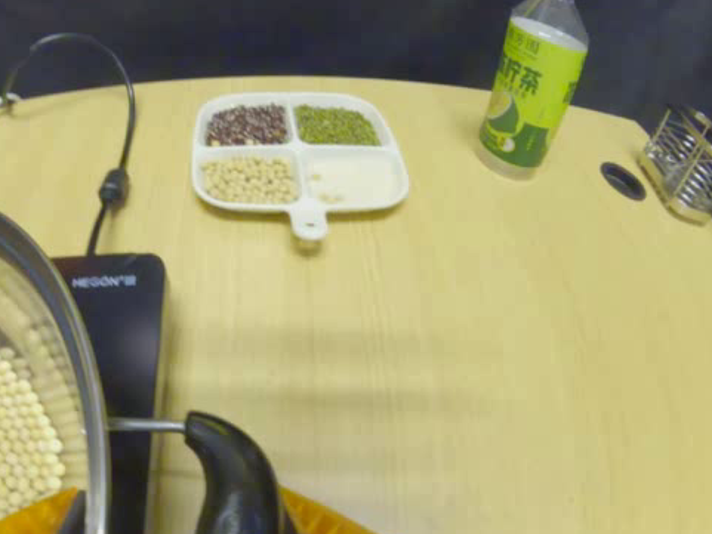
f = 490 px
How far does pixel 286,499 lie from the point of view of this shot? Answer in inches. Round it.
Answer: 5 inches
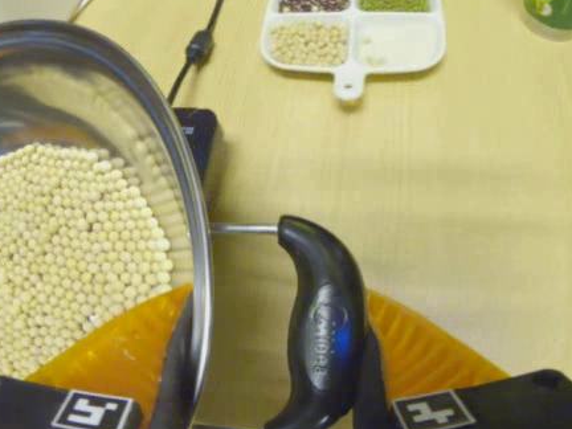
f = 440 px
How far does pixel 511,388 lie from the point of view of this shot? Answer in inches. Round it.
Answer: 3 inches
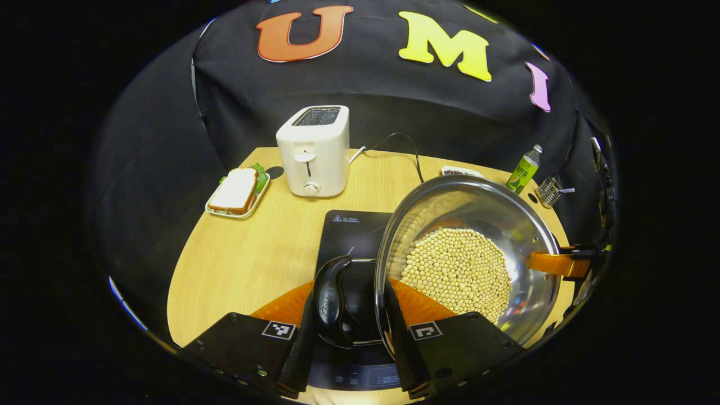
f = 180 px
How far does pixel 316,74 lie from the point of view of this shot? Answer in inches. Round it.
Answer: 14 inches
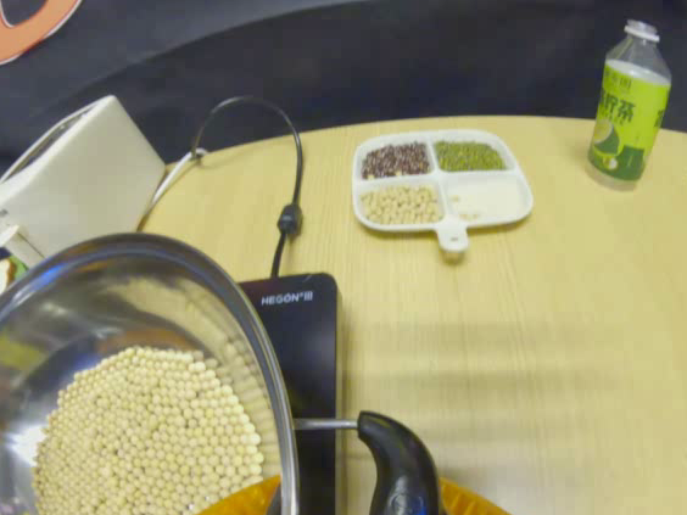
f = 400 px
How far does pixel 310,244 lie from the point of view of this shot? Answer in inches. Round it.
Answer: 13 inches
